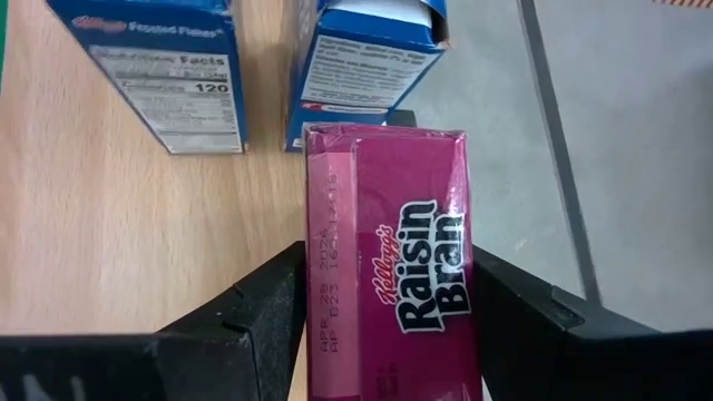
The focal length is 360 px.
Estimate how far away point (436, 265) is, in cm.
8.6
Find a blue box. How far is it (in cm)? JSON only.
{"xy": [159, 43], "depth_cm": 9.8}
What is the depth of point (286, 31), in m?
0.22
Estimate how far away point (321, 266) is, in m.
0.08
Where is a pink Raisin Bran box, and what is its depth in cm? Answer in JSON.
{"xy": [390, 322], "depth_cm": 8.2}
